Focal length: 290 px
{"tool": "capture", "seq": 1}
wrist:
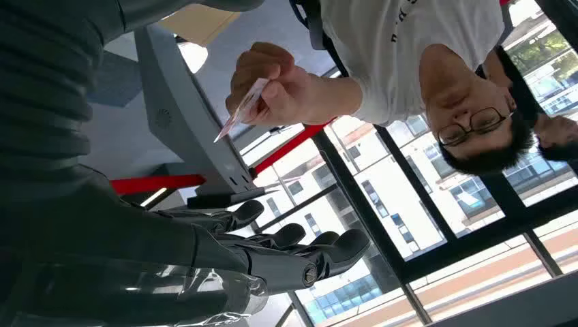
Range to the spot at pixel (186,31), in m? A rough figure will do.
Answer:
0.6 m
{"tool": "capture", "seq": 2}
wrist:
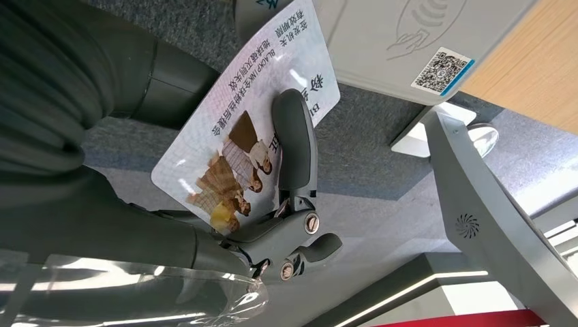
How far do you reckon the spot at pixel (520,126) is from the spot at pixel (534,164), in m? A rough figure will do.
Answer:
0.4 m
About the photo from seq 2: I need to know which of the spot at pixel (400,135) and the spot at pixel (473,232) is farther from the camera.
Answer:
The spot at pixel (400,135)
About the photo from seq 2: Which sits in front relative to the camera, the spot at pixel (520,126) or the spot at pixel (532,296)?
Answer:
The spot at pixel (532,296)
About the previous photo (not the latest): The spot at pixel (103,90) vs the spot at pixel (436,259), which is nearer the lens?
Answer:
The spot at pixel (103,90)
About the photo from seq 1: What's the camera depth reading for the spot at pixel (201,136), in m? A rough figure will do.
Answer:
1.3 m
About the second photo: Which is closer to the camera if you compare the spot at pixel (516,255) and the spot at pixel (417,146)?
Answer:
The spot at pixel (516,255)
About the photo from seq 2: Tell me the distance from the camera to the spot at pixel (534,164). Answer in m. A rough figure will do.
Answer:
1.7 m
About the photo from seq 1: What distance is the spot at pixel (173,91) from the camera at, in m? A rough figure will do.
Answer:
1.3 m
